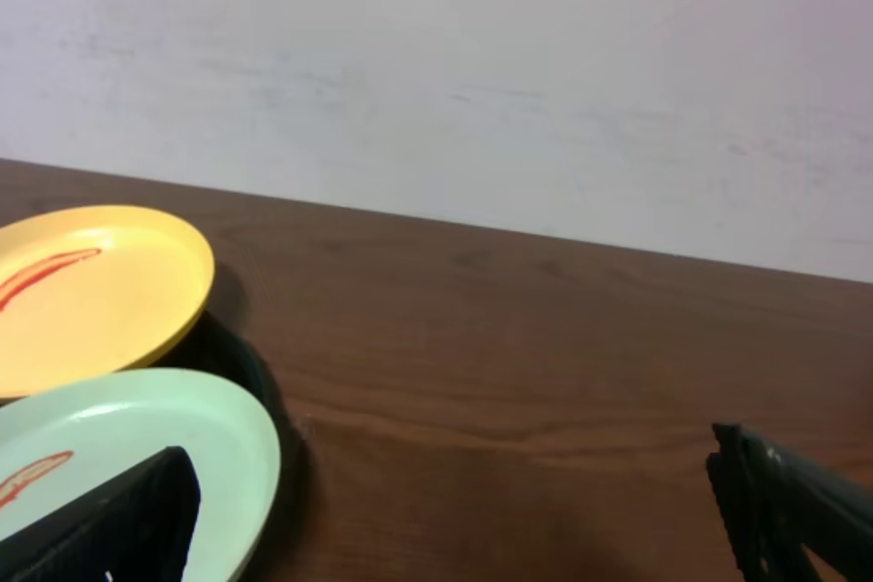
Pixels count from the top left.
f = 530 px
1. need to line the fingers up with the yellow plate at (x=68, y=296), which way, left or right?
left
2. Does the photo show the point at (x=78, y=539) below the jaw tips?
yes
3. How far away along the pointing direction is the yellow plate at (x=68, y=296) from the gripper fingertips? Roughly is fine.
~25 centimetres
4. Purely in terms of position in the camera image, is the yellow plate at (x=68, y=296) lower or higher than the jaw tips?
higher
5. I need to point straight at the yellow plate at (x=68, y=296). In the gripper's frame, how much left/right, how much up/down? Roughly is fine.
left by 26 centimetres, down by 8 centimetres
